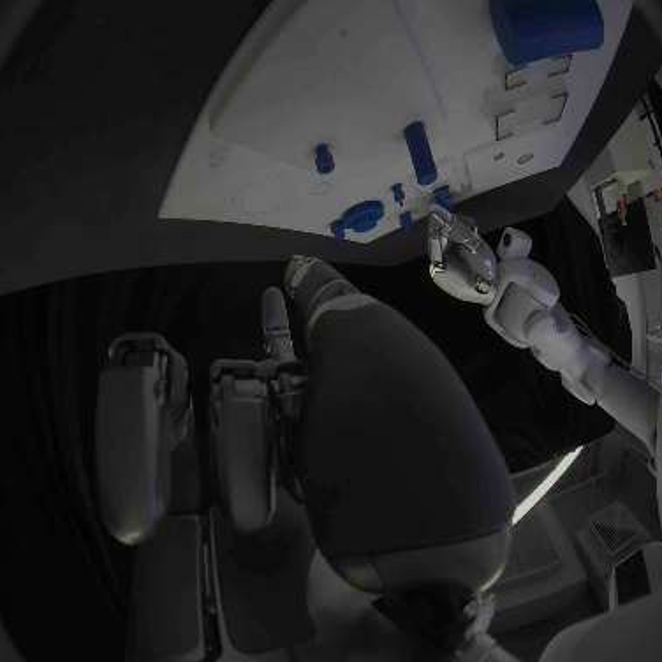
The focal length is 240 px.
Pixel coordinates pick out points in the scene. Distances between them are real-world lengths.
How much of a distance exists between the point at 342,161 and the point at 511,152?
0.690ft

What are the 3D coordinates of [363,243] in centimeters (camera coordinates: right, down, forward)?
(6.9, -14.8, 48.3)

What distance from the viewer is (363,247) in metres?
0.52

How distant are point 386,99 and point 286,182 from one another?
0.382 feet

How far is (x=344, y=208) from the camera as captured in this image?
0.30 metres

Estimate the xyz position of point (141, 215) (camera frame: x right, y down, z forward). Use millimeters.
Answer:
(-180, -89, 170)

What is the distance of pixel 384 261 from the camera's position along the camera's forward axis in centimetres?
71.1

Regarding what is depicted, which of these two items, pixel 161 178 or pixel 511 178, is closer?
pixel 161 178

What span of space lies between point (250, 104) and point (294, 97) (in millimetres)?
25

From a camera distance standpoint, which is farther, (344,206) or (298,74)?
(344,206)

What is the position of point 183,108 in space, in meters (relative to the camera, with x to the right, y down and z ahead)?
(-0.091, -0.111, 0.104)

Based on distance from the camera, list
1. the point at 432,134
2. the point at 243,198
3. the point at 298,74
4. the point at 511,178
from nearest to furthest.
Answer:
the point at 298,74 < the point at 432,134 < the point at 243,198 < the point at 511,178

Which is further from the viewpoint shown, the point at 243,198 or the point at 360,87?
the point at 243,198

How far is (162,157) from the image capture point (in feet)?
0.42

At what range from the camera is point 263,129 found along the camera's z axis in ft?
0.40

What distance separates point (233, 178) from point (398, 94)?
14.0cm

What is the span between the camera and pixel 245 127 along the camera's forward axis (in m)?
0.12

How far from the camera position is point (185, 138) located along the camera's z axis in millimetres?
125

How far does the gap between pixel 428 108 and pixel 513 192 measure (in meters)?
0.36

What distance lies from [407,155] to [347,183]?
77mm

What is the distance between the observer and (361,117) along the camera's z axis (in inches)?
5.23

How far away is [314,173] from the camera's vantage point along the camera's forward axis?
208mm

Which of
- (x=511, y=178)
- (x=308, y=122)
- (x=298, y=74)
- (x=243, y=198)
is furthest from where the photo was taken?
(x=511, y=178)
